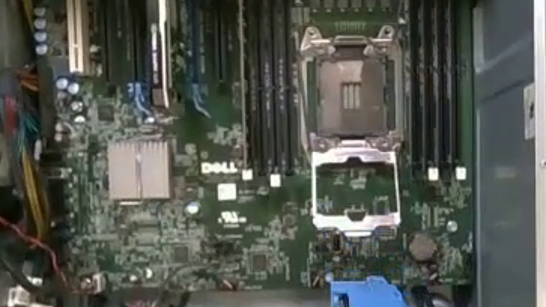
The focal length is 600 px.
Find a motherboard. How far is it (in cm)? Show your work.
Location: (256, 51)
Edge pixels: (49, 80), (472, 75)
Apparent size = sqrt((472 - 49)^2 + (80 - 75)^2) = 423 px
True size: about 31.5 cm
Depth = focal length * true size / apparent size = 600 * 31.5 / 423 = 44.7 cm
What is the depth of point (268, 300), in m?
0.47
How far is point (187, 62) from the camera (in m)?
0.43
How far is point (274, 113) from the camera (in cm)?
44.5
